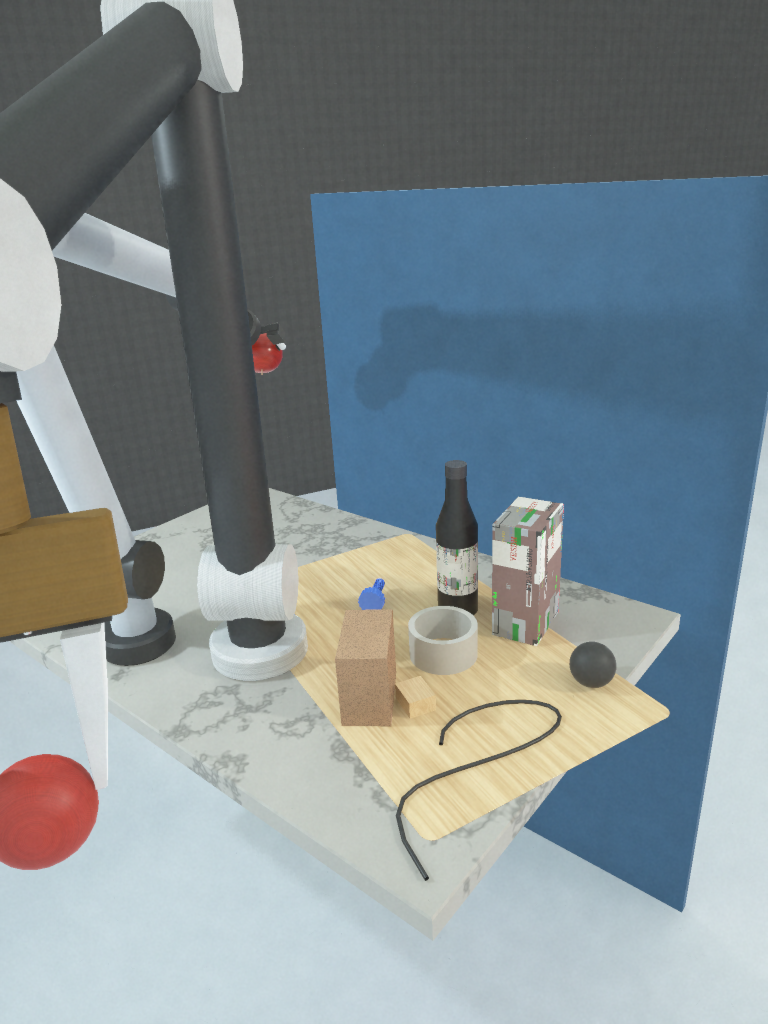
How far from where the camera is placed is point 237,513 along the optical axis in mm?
907

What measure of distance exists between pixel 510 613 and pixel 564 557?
500mm

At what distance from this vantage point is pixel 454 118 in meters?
3.44

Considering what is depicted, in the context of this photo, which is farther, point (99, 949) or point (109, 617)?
point (99, 949)

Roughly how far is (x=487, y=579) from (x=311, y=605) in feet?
0.93

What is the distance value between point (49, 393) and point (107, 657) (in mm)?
388

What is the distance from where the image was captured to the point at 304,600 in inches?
45.51

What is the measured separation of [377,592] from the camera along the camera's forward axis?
1.10 m

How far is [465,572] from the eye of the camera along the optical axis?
1053 mm

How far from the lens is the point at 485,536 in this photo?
158.5 centimetres

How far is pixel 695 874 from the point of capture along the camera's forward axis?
5.546 feet

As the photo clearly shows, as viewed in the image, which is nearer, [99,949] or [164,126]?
[164,126]

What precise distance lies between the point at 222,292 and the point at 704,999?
1.56m

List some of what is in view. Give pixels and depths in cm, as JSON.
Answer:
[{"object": "bolt", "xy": [372, 596], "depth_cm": 109.6}, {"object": "ball", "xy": [592, 664], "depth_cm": 89.7}]

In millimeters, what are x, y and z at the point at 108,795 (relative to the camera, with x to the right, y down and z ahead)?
(-745, 767, 2008)

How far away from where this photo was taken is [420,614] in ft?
3.32

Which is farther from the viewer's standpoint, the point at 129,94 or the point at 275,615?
the point at 275,615

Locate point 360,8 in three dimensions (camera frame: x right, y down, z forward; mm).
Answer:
(-99, -2112, 3114)
